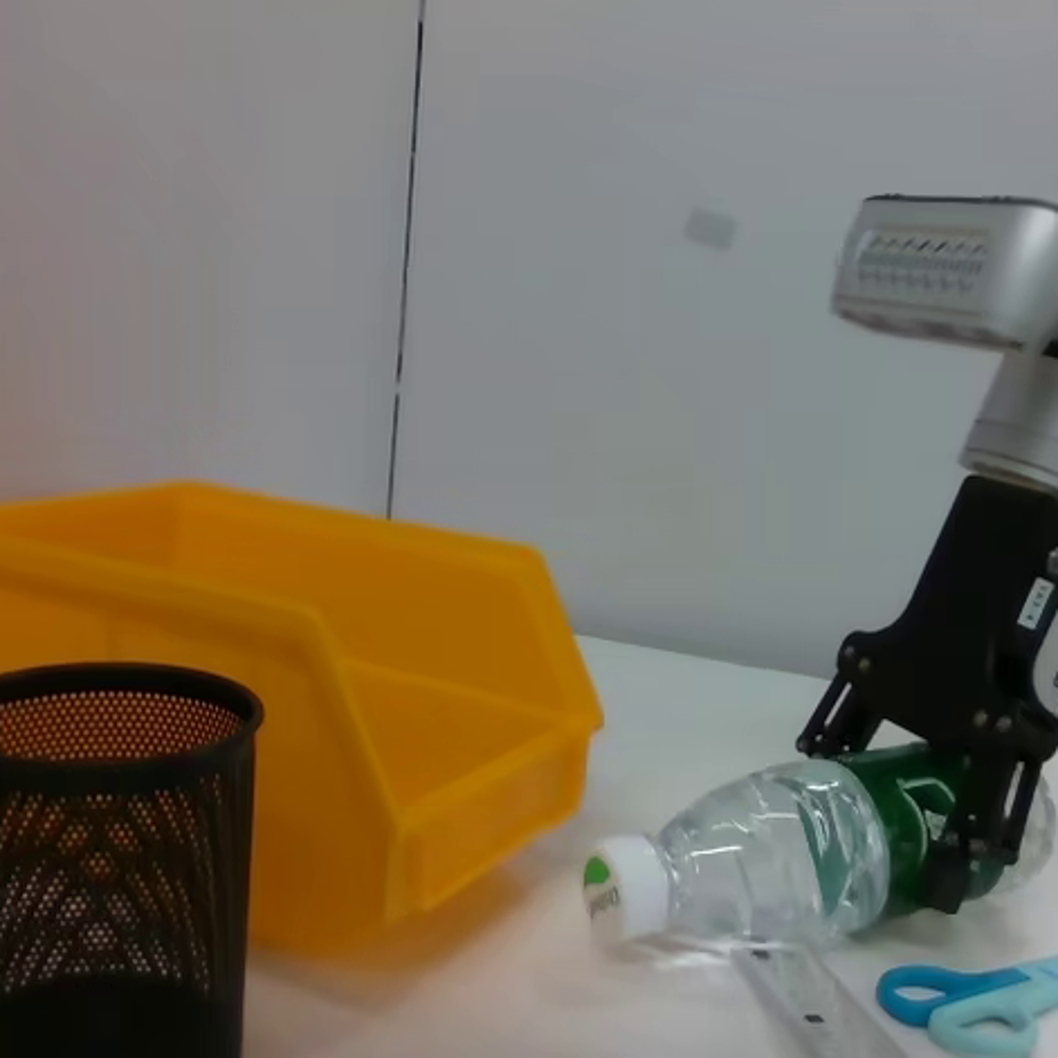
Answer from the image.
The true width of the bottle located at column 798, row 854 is 5.7 centimeters.
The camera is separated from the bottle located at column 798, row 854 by 45.6 centimeters.
